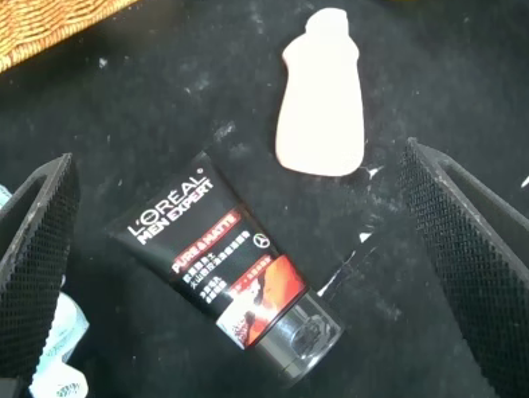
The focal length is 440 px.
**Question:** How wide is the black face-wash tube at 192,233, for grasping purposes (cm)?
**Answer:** 5 cm

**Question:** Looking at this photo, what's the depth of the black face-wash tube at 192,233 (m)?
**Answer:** 0.24 m

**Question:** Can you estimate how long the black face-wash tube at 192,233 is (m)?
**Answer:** 0.12 m

